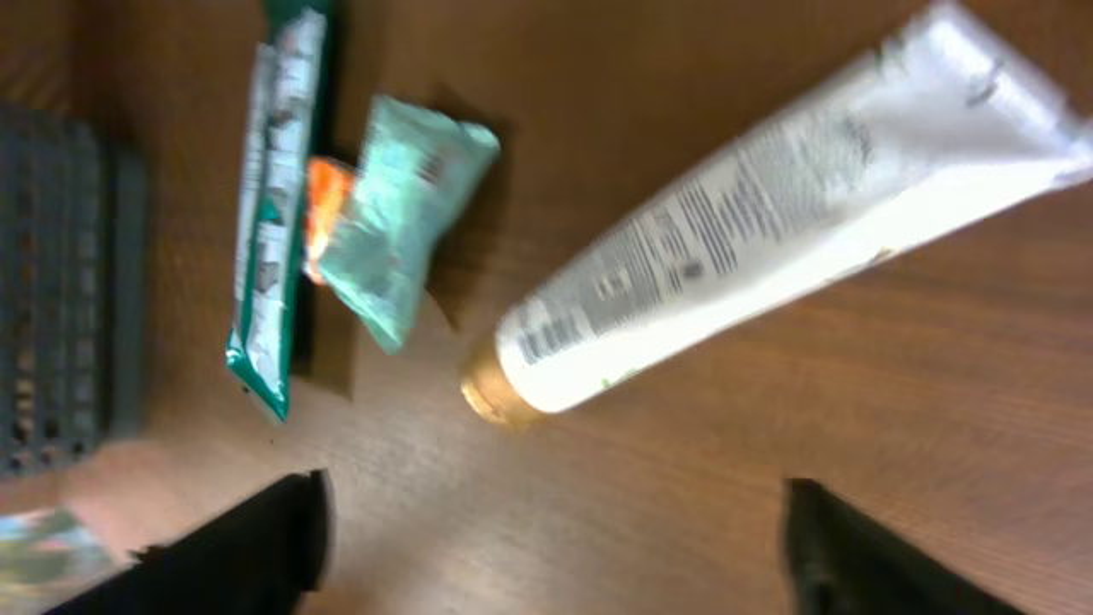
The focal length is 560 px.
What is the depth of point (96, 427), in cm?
56.5
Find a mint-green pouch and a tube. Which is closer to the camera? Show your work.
Mint-green pouch: at (431, 152), depth ≈ 29.1 cm
Tube: at (940, 135), depth ≈ 15.1 cm
Depths: 15.1 < 29.1
Closer to the camera: tube
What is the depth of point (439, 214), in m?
0.29
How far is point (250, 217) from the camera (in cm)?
40.3
